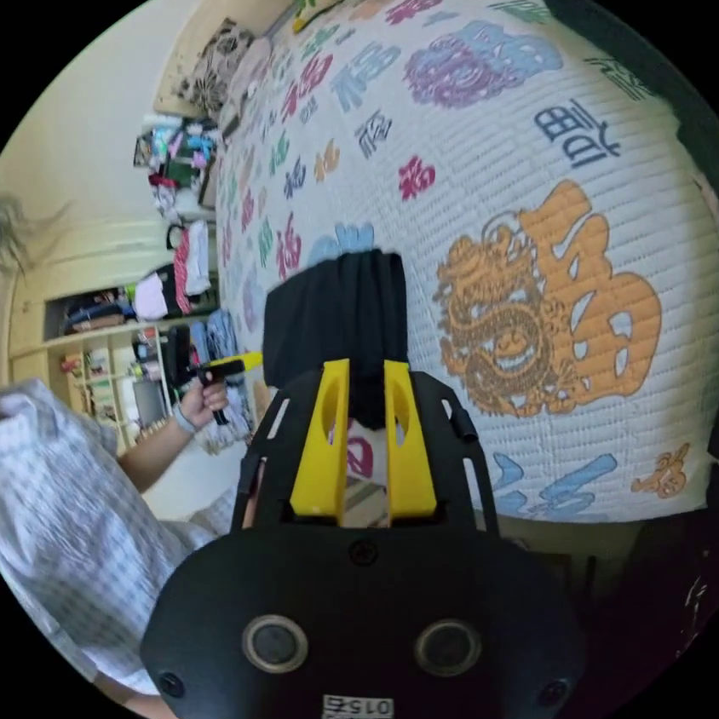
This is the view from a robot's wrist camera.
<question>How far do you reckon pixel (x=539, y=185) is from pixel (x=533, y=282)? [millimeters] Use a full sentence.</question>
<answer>The estimated distance from pixel (x=533, y=282) to pixel (x=539, y=185) is 86 millimeters.</answer>
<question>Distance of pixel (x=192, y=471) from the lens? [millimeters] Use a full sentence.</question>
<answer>The distance between the lens and pixel (x=192, y=471) is 2345 millimeters.</answer>
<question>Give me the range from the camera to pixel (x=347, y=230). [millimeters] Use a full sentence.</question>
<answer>The scene depth at pixel (x=347, y=230) is 309 millimeters.</answer>
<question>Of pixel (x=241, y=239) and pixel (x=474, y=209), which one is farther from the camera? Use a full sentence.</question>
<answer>Given pixel (x=474, y=209) and pixel (x=241, y=239), the farther one from the lens is pixel (x=241, y=239).</answer>
